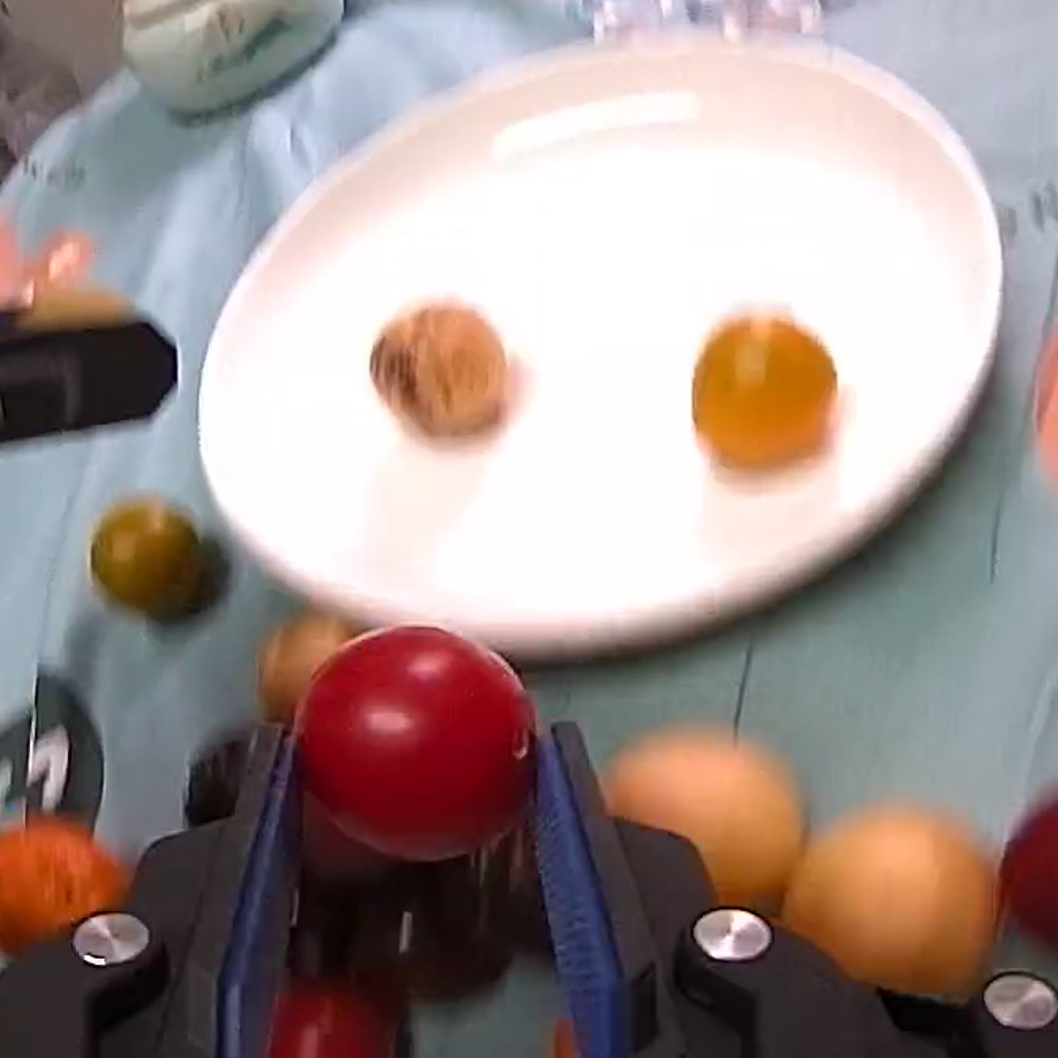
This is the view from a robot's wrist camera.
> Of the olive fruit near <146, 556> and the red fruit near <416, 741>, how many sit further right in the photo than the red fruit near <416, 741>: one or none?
none
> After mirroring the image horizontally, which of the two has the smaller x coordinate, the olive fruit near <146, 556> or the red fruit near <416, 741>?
the red fruit
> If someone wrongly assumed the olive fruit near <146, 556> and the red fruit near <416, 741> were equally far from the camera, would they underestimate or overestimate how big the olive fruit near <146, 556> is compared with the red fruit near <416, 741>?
underestimate
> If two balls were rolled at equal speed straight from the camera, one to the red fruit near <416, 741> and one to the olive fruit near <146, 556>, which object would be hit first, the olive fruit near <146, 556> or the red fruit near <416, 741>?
the red fruit
